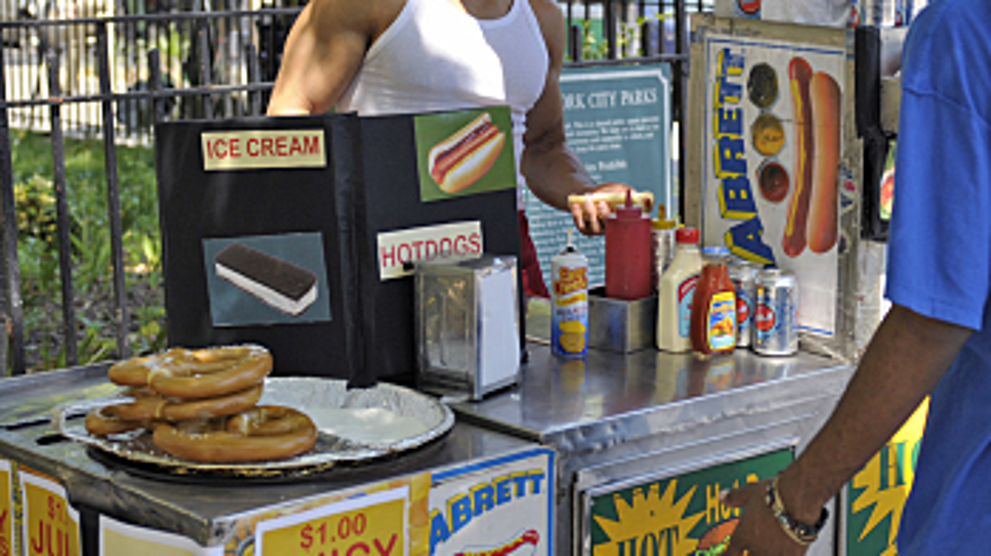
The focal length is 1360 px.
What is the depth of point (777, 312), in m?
3.000
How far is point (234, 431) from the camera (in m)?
2.186
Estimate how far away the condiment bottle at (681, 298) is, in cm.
299.8
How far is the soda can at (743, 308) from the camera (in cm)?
305.9
